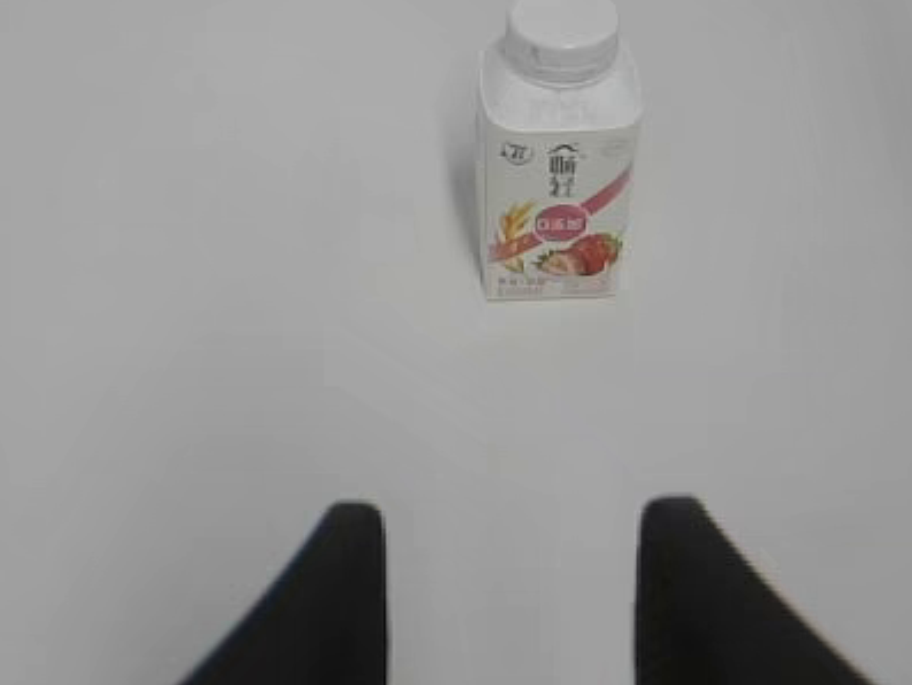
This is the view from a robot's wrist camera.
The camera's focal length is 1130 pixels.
The cap seen at (563, 26): lateral and vertical shift needed to align the TCP?
a) right by 0.8 in, then up by 0.5 in
b) left by 0.8 in, then up by 0.5 in
=> a)
I'm aiming for the bottle seen at (559, 164): left or right from here?
a) left
b) right
=> b)
The bottle seen at (559, 164): how far in front of the fingers, along the direction the hand points?
a) 6.5 in
b) 17.8 in
c) 10.7 in
=> c)
depth from camera for the cap seen at (563, 26)
a) 9.9 in
b) 6.8 in
c) 14.4 in
d) 20.9 in
=> c)
